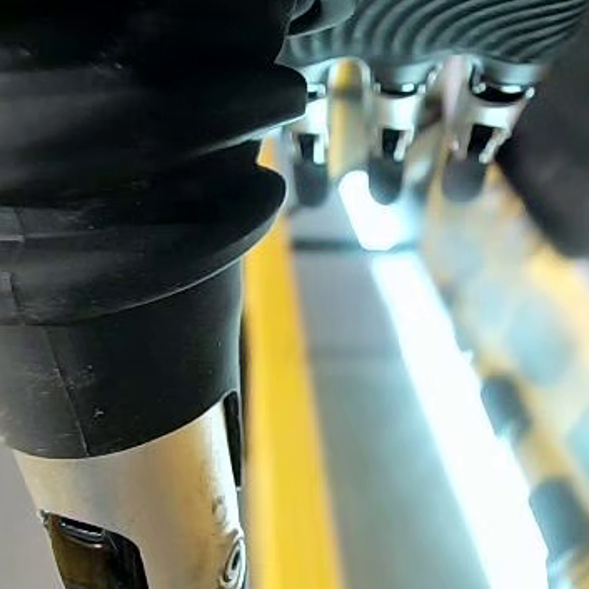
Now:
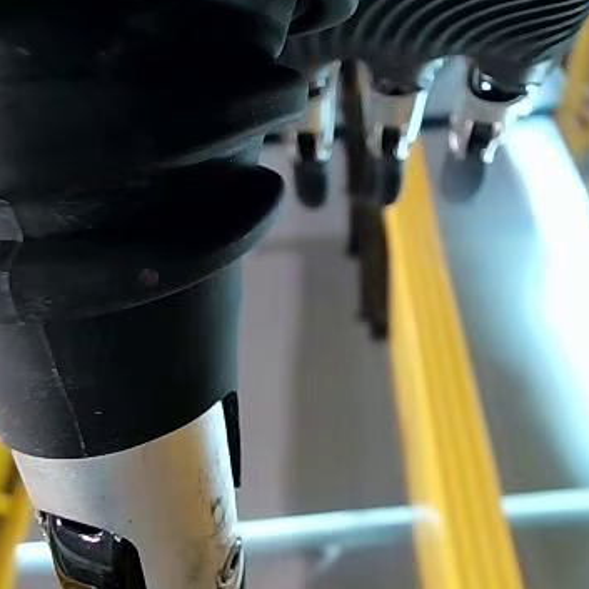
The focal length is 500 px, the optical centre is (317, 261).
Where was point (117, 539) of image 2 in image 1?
on the gripper
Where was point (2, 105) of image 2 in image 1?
on the gripper
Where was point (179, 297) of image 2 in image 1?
on the gripper
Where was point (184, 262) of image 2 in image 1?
on the gripper
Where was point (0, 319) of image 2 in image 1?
on the gripper
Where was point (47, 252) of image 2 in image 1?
on the gripper
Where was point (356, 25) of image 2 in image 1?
on the gripper
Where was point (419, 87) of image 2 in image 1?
on the gripper
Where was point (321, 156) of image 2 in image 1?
on the gripper
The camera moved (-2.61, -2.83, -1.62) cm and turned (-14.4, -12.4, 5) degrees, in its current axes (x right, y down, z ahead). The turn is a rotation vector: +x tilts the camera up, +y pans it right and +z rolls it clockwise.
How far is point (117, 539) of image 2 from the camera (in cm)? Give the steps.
Match in image 1: it moves with the camera, so can't triangulate
Depth ~ 7.4 cm
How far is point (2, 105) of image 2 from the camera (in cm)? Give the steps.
Match in image 1: it moves with the camera, so can't triangulate
Depth ~ 4.7 cm
